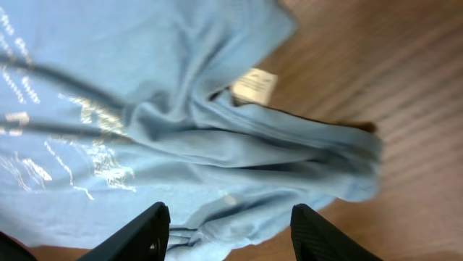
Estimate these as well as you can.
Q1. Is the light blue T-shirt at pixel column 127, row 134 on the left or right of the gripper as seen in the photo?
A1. left

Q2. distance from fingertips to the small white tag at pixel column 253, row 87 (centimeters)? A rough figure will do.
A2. 9 centimetres

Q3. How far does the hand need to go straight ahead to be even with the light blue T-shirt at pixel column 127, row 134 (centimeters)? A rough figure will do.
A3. 12 centimetres

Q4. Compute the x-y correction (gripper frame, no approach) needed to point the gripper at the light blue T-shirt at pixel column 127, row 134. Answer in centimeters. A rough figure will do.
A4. left by 9 centimetres / down by 2 centimetres

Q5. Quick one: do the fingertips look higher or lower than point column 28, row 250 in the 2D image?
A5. higher

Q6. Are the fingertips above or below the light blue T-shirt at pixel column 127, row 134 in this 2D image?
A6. below

